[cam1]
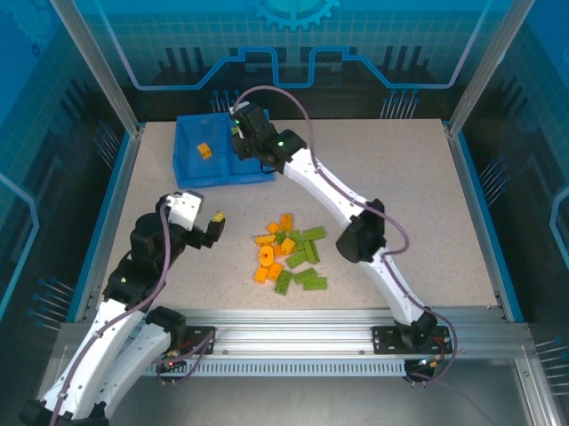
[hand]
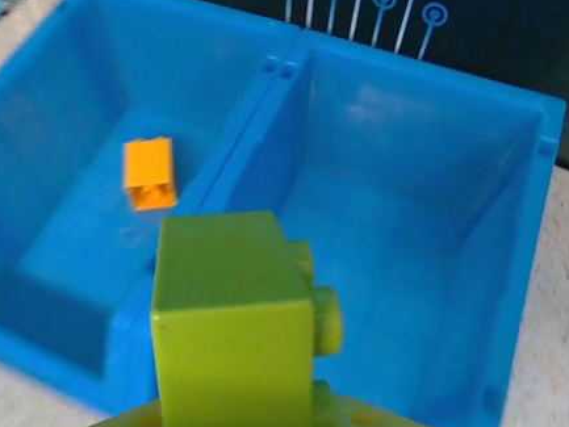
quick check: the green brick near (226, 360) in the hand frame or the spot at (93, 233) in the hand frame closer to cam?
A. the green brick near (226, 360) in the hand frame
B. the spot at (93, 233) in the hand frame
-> A.
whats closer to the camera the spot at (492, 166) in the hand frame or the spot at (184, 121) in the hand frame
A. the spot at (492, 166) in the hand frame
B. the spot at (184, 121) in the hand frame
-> A.
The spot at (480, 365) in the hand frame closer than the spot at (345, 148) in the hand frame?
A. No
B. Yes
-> B.
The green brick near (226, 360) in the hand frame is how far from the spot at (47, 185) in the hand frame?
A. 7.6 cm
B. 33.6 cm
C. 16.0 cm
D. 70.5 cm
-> B.
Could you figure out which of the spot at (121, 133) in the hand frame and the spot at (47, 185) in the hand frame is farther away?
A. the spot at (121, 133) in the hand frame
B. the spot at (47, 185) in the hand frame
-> A.
